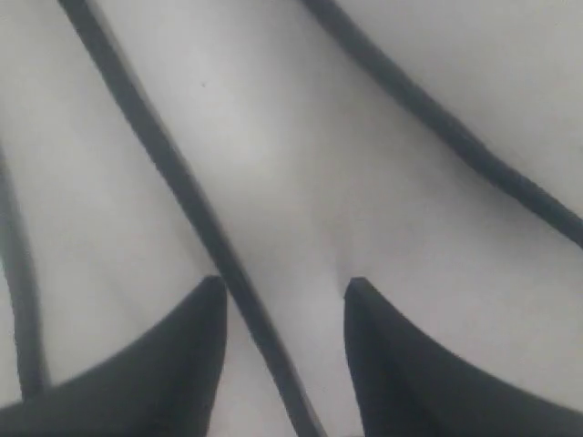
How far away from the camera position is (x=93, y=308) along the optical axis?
0.515ft

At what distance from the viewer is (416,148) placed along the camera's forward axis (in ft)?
0.455

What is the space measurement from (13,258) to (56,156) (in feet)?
0.129

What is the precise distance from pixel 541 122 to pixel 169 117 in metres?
0.113

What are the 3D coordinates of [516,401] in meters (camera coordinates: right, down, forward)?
(0.031, 0.028, 0.062)

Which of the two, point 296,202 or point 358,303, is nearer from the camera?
point 358,303

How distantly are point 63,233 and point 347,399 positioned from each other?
0.113 metres

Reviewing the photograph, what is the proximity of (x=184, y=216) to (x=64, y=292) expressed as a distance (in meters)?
0.052

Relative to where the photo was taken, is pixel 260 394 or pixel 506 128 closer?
pixel 506 128

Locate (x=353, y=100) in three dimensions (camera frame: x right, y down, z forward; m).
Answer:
(0.019, -0.030, 0.137)

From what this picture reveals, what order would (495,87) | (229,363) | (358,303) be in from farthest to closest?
(229,363) → (495,87) → (358,303)

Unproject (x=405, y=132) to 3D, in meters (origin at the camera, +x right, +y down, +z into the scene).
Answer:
(0.035, -0.020, 0.138)

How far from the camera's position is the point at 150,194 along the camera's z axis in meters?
0.147

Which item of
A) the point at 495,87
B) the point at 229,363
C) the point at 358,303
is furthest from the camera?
the point at 229,363

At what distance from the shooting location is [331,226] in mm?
145

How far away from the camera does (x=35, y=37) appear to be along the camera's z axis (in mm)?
141

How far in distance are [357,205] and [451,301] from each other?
0.148 ft

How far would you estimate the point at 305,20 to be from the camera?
0.436 ft

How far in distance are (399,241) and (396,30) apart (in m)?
0.065

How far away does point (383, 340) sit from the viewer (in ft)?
0.276

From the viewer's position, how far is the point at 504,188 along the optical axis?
140 mm

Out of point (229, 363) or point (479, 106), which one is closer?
point (479, 106)

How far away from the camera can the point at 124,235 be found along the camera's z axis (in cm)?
15.1
